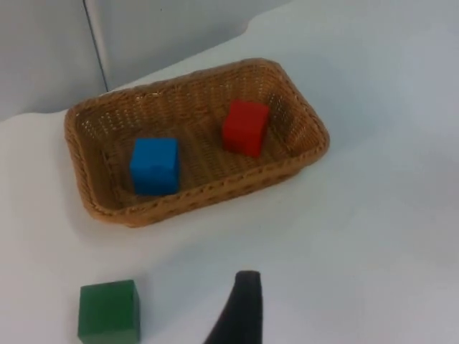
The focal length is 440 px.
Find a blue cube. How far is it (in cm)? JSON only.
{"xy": [154, 165], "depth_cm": 49.8}
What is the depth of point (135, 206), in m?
0.461
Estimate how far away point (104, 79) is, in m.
0.683
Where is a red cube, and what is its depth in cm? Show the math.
Position in the image: (246, 128)
Endpoints: (238, 153), (250, 101)
Size in the image = √((250 − 238)² + (153 − 101)²) = 53 px
Real size ≈ 6.8 cm
Depth = focal length × real size / size in the image = 440 × 6.8 / 53 = 56.5 cm
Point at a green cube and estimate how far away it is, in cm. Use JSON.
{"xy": [109, 311], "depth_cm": 40.7}
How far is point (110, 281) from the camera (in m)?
0.479
